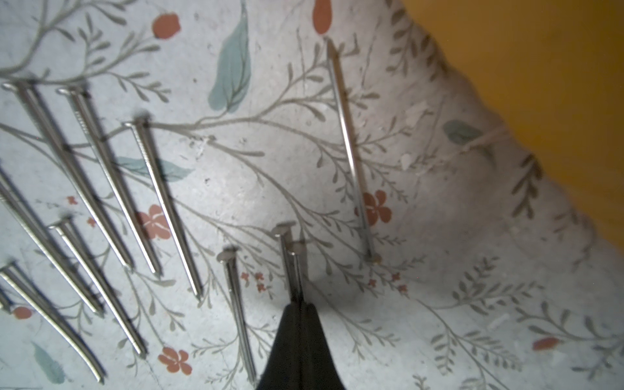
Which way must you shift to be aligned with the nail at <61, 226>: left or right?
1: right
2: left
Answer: 2
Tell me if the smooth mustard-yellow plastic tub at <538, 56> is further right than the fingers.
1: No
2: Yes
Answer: 2
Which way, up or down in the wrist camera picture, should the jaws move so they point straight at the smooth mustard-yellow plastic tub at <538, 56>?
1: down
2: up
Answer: 2
